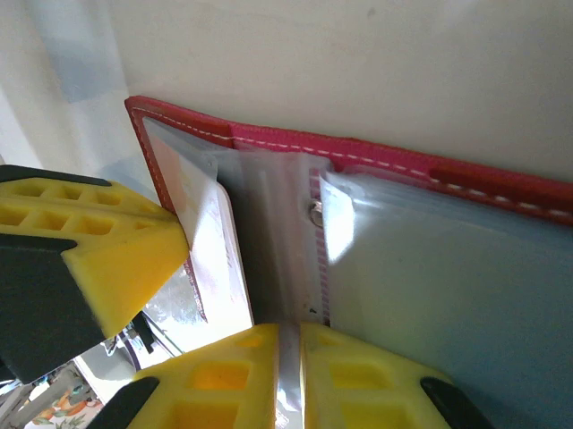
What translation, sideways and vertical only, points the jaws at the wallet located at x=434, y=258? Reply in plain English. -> Correction is 2.1cm to the right and 4.3cm up.
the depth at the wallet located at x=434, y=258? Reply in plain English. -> That's 5.2cm.
